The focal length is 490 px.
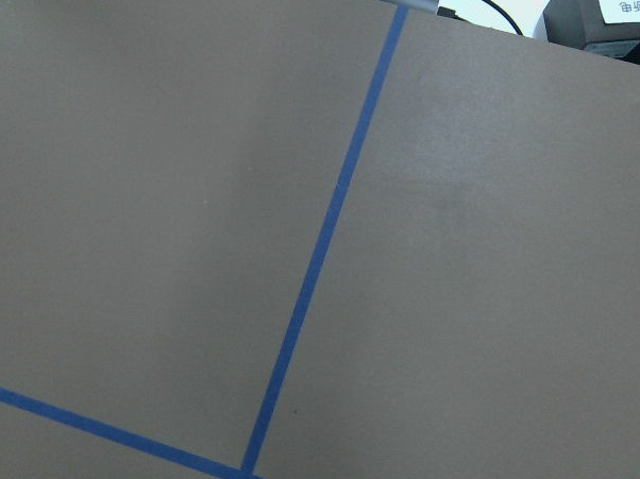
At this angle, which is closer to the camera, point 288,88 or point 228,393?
point 228,393

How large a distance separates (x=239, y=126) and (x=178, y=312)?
0.521 ft

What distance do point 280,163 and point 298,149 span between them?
0.061ft

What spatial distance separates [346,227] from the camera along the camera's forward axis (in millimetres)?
389

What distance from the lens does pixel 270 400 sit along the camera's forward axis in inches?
14.54

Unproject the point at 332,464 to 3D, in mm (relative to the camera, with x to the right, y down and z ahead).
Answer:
(9, 166, 360)

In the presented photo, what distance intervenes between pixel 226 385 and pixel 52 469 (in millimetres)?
144

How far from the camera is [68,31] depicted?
1.402 feet

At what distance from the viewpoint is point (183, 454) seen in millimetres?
365

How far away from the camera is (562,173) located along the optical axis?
0.390 m

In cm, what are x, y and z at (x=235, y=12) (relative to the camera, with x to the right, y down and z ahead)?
(-7.3, -19.7, 42.5)

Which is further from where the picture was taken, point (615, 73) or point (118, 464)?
point (615, 73)

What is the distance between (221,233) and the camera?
1.287 ft

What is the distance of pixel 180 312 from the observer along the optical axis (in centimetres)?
38.3

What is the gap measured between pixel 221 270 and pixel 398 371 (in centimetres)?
15.7

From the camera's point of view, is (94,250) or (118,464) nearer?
(118,464)

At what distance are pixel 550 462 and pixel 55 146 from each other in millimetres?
460

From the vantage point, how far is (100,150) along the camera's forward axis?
408 mm

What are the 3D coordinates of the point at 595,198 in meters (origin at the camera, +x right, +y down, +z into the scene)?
(0.218, -0.033, 0.386)

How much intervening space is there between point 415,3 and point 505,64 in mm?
119

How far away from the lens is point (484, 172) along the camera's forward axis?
39.3cm
